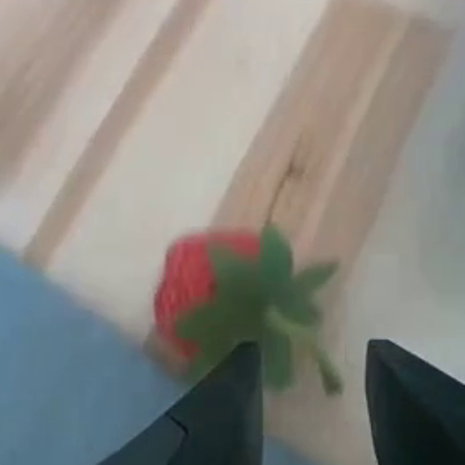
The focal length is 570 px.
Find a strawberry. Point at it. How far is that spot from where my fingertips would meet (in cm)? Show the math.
Where the fingertips would meet: at (316, 359), depth ≈ 10.9 cm
Strawberry: at (234, 296), depth ≈ 13.4 cm
Ahead = object depth − fingertip depth = 13.4 − 10.9 = 2.5 cm
Right of the fingertips ≈ -1.7 cm
Down from the fingertips ≈ -1.1 cm
Distance = √(ahead² + right² + down²) = √(2.5² + (-1.7)² + (-1.1)²) = 3.2 cm
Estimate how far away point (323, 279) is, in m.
0.143
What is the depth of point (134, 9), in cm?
17.5
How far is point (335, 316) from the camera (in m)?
0.141
